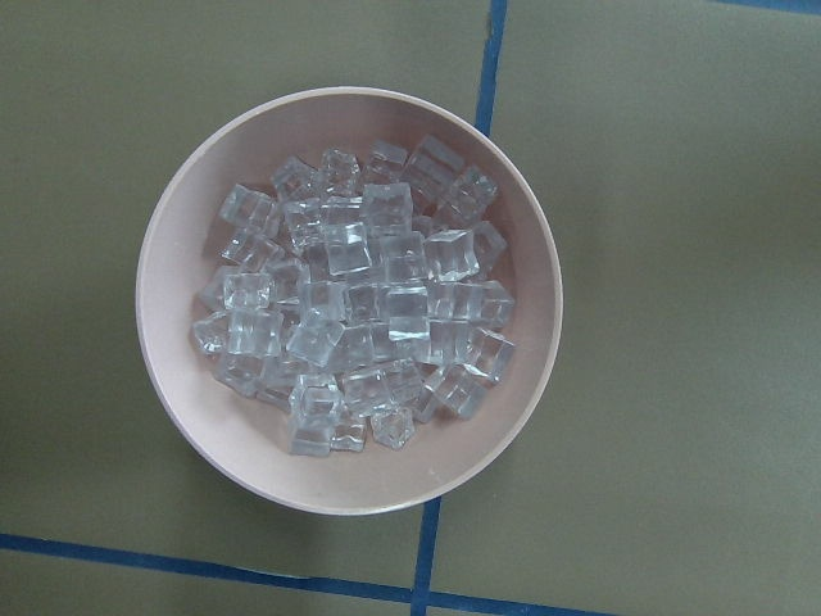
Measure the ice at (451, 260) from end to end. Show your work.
True size ≈ 2.6 cm
Edges: (446, 231), (455, 279)
Apparent size = √((455 - 446)² + (279 - 231)²) = 49 px
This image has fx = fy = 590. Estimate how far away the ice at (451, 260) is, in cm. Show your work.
Depth = focal length × true size / apparent size = 590 × 2.6 / 49 = 31.3 cm
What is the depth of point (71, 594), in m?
0.39
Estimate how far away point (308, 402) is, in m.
0.32
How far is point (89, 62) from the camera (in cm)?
37.5
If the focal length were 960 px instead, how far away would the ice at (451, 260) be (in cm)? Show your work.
Depth = focal length × true size / apparent size = 960 × 2.6 / 49 = 50.9 cm
